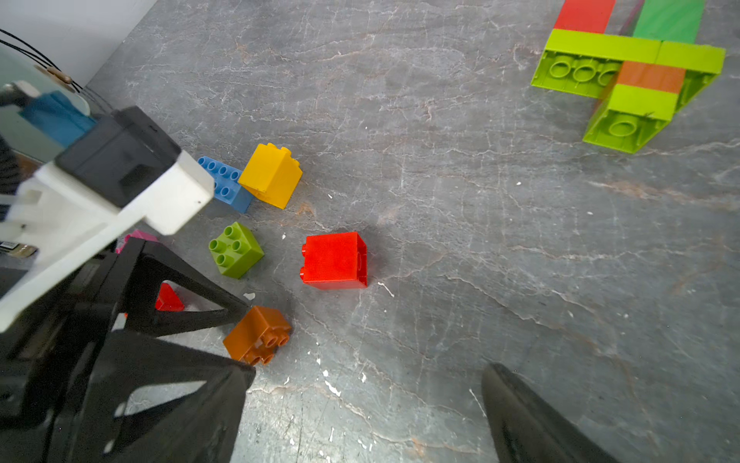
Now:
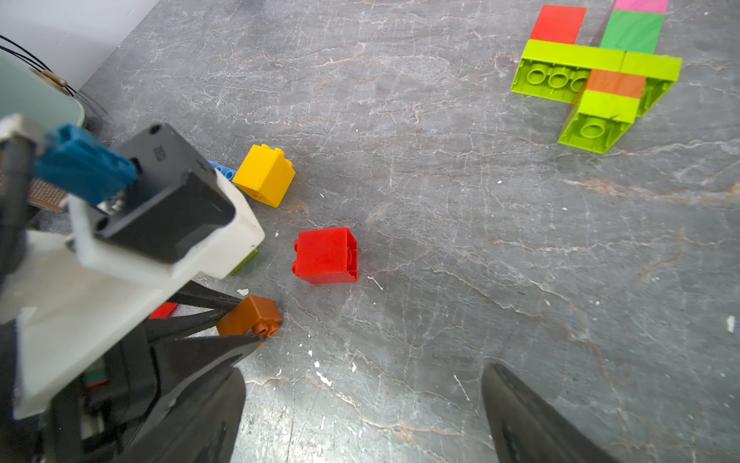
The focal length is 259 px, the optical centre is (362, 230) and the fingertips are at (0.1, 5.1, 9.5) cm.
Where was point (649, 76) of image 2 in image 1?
[688, 69]
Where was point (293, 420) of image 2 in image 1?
[301, 430]
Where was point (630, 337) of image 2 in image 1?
[662, 354]
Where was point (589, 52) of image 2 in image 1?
[620, 42]
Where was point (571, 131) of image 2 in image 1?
[598, 128]
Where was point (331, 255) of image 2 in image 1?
[340, 260]
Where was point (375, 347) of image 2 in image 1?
[386, 357]
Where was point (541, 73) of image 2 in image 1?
[565, 66]
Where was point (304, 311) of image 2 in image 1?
[312, 317]
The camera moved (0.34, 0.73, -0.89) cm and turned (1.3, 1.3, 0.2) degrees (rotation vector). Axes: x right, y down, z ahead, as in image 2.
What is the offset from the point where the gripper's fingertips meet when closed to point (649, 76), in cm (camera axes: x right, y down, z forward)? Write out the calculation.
Same point in image 1: (688, 69)
Lens distortion: small
Corrected for the turn = (688, 69) rotated by (-1.3, -1.3, -0.2) degrees = (669, 80)
Shift in x = 669 - 649 = 20 px
Pixels from centre = 669 - 362 = 307 px
Depth = (focal length * move right - pixels from centre * move ahead) / shift = (259 * 0.34 - 307 * (-0.89)) / 20 = (88.06 - (-273.23)) / 20 = 361.29 / 20 = 18.1 cm
Right of the camera ~ 20.1 cm
Down from the camera ~ -10.0 cm
Offset = (right, down, depth) - fingertips = (20.1, -10.0, 18.1) - (0.1, 5.1, 9.5) = (20.0, -15.1, 8.6) cm
Between the fingers? no
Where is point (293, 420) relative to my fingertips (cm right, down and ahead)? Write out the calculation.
Same point in image 1: (301, 430)
Lens distortion: small
Corrected for the turn = (301, 430) rotated by (-1.3, -1.3, -0.2) degrees = (294, 441)
Shift in y = 441 - 420 = 21 px
Pixels from centre = 441 - 230 = 211 px
Depth = (focal length * move down - pixels from centre * move ahead) / shift = (259 * 0.73 - 211 * (-0.89)) / 21 = (189.07 - (-187.79)) / 21 = 376.86 / 21 = 17.9 cm
Right of the camera ~ -4.8 cm
Down from the camera ~ 12.2 cm
Offset = (right, down, depth) - fingertips = (-4.8, 12.2, 17.9) - (0.1, 5.1, 9.5) = (-4.9, 7.1, 8.4) cm
Between the fingers? no
